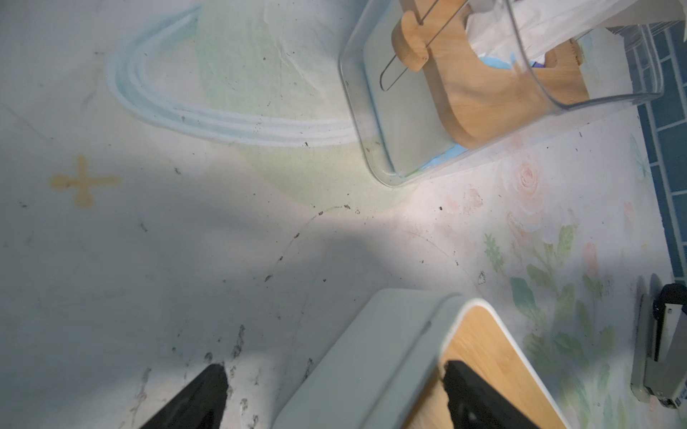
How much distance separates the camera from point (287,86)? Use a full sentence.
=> The estimated depth of point (287,86) from the camera is 16.8 centimeters.
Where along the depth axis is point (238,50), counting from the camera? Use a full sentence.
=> Along the camera's viewing axis, point (238,50) is 15.7 centimeters out.
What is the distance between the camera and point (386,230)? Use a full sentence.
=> The camera is separated from point (386,230) by 18.6 centimeters.
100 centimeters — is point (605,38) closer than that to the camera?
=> Yes.
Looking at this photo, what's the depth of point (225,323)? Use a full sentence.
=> Along the camera's viewing axis, point (225,323) is 13.5 centimeters out.
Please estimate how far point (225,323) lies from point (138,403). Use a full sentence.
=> A string stretched from point (225,323) to point (138,403) would measure 4.9 centimeters.
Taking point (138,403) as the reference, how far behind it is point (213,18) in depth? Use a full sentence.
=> Subtracting the depth of point (138,403) from that of point (213,18) gives 3.8 centimeters.
